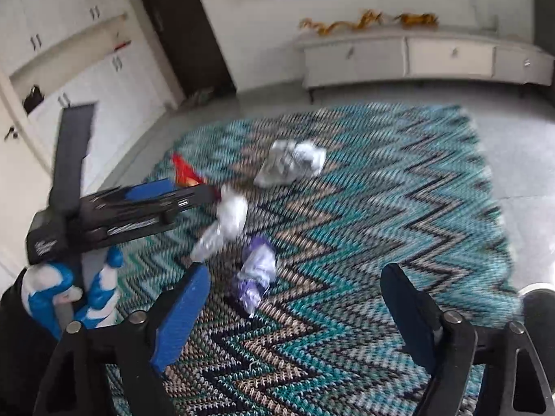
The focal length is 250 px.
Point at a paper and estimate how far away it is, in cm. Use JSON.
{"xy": [293, 160], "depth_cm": 29.0}
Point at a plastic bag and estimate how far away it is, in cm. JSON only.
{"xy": [228, 219], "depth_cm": 26.6}
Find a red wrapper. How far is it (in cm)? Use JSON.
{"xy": [185, 170], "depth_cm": 31.5}
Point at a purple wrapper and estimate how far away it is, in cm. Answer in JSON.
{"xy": [256, 270], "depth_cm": 21.1}
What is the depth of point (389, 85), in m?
1.44
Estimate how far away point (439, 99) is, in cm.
121.5
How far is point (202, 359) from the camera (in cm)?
18.6
